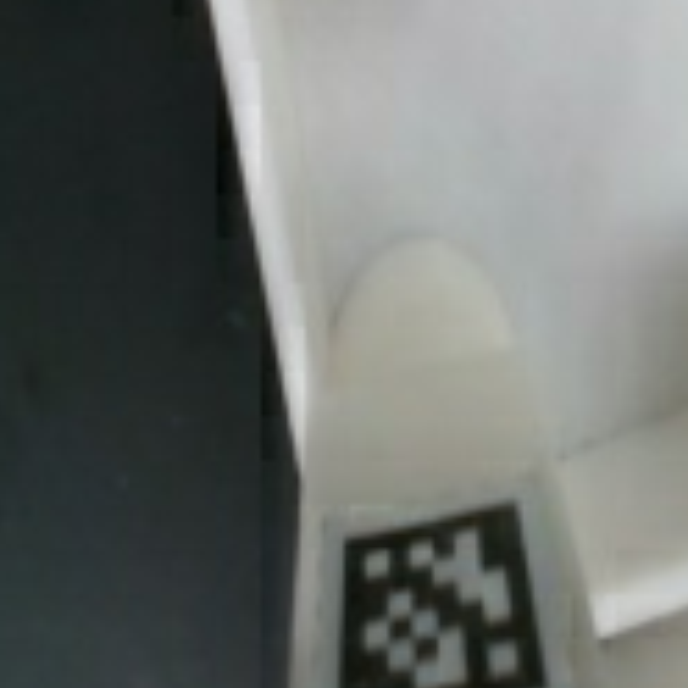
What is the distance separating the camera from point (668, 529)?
0.140 metres

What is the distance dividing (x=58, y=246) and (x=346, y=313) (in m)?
0.048

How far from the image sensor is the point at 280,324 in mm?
123

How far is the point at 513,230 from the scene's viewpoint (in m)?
0.145

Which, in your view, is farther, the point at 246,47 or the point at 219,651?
the point at 219,651

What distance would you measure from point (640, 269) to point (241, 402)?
70 millimetres

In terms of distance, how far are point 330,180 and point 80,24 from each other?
0.134 ft

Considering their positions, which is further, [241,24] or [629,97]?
[629,97]

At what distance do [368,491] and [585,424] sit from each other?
0.240ft

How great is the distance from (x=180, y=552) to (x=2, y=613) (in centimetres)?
3.3

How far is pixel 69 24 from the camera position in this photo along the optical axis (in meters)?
0.142

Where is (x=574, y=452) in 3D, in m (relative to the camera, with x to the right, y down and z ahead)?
(0.041, 0.011, 0.152)

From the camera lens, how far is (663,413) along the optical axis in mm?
150

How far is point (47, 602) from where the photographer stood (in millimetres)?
164

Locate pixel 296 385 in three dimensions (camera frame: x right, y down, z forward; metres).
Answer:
(-0.007, 0.003, 0.122)

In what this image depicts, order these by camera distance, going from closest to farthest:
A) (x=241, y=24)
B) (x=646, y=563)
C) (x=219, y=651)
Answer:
(x=241, y=24) → (x=646, y=563) → (x=219, y=651)

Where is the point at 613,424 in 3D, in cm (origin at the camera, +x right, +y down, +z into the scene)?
(4.7, 0.8, 15.1)

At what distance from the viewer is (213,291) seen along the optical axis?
0.493 feet

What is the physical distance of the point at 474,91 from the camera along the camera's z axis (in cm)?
14.0

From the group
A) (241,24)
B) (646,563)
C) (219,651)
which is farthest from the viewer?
(219,651)

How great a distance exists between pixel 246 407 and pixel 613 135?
6.7cm

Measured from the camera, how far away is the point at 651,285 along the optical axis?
14.6 centimetres
